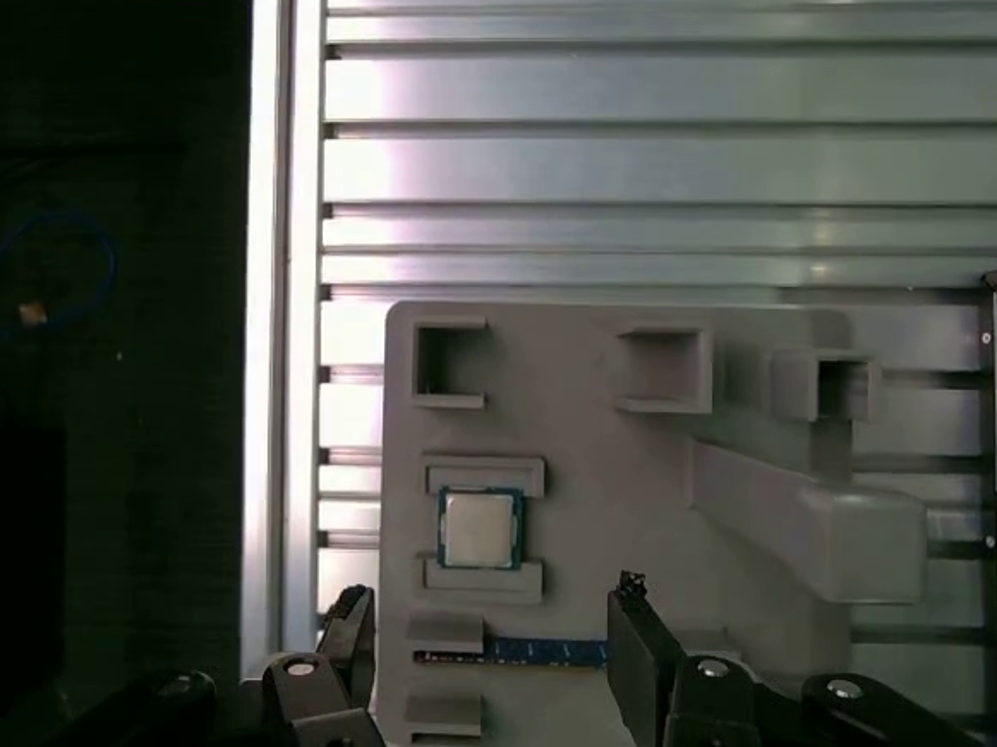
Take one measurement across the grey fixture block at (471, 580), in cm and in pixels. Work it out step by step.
Actual span: about 5.7 cm
Edge pixels: (418, 577), (543, 585)
Span in pixels = sqrt((543 - 418)^2 + (585 - 577)^2) = 125 px
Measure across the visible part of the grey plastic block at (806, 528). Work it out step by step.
Actual span: about 2.8 cm
Edge pixels: (794, 576), (819, 479)
Span in pixels = sqrt((819 - 794)^2 + (576 - 479)^2) = 100 px
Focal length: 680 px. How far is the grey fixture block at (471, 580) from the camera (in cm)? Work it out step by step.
Depth = focal length * actual span / span in pixels = 680 * 5.7 / 125 = 31.0 cm
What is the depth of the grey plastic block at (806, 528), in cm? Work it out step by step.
Depth = focal length * actual span / span in pixels = 680 * 2.8 / 100 = 19.0 cm
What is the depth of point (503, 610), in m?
0.318
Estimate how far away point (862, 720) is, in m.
0.096
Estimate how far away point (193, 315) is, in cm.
121.9
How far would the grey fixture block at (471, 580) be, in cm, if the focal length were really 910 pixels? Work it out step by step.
Depth = focal length * actual span / span in pixels = 910 * 5.7 / 125 = 41.5 cm
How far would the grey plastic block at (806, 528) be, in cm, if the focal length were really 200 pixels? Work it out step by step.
Depth = focal length * actual span / span in pixels = 200 * 2.8 / 100 = 5.6 cm
